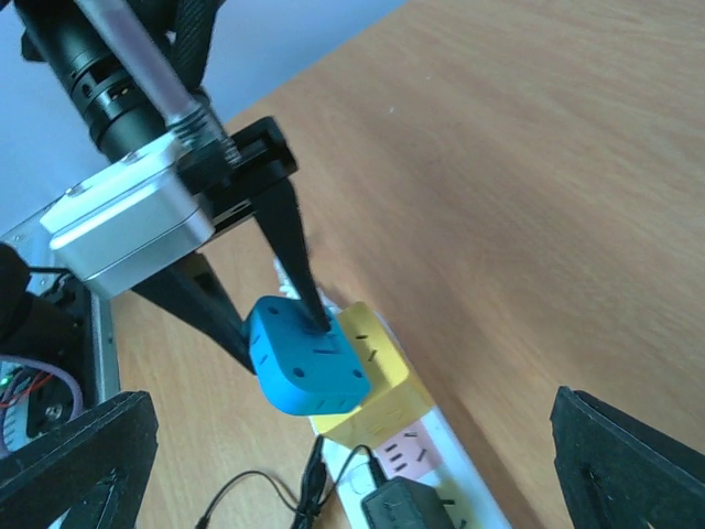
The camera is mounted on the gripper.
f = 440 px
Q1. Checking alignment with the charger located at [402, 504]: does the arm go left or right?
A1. Easy: right.

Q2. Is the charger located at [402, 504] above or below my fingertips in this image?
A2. The charger located at [402, 504] appears below the fingertips in the image.

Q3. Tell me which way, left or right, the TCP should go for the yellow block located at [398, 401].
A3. Right for the yellow block located at [398, 401].

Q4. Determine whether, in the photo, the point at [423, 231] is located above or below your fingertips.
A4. In the photo, the point at [423, 231] is above the fingertips.

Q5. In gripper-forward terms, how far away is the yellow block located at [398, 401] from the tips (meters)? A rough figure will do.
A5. The yellow block located at [398, 401]: 0.11 meters.

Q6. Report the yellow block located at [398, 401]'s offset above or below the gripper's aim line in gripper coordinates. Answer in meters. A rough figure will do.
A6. You'd move 0.11 meters down.

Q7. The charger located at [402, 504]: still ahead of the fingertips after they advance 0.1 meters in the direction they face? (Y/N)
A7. N

